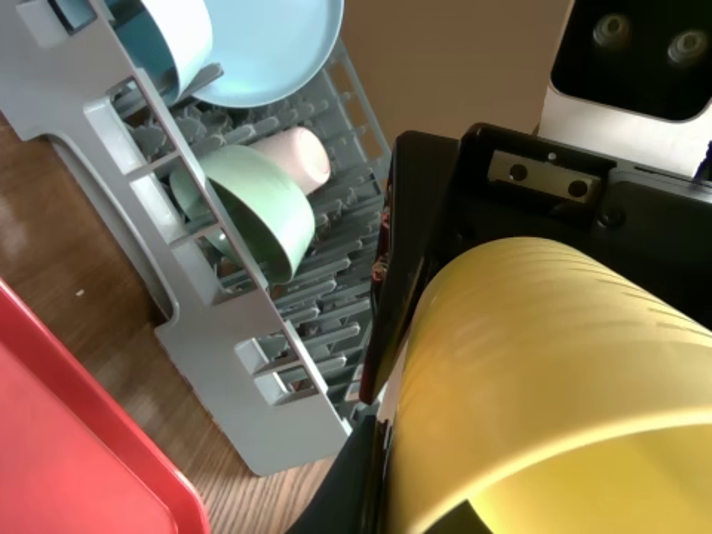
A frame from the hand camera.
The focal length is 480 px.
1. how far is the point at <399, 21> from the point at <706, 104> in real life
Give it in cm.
Approximately 69.2 centimeters
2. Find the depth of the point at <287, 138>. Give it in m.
Approximately 0.434 meters
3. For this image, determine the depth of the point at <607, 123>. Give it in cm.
Approximately 13.8 centimeters
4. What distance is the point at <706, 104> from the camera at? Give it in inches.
Approximately 4.8 inches
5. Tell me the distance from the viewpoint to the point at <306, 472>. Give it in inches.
Approximately 19.0 inches
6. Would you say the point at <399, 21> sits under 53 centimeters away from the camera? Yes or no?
No
